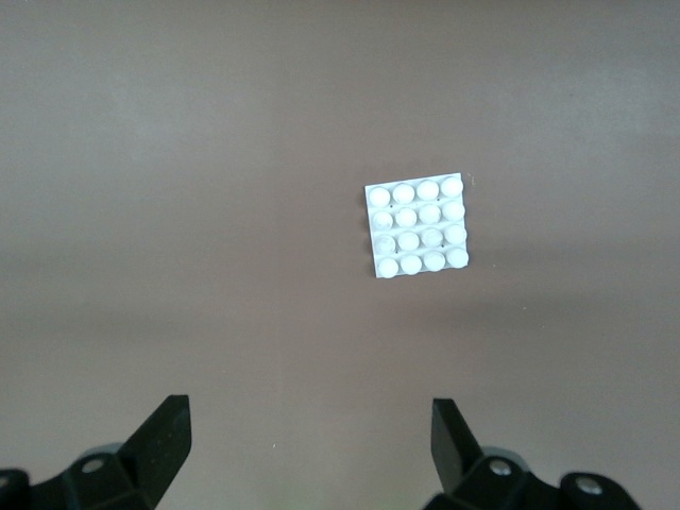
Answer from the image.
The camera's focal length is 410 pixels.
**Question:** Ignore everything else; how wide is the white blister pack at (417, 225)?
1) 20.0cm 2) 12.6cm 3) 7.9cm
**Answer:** 2) 12.6cm

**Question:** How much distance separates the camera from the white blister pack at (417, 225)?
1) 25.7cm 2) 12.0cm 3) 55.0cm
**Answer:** 3) 55.0cm

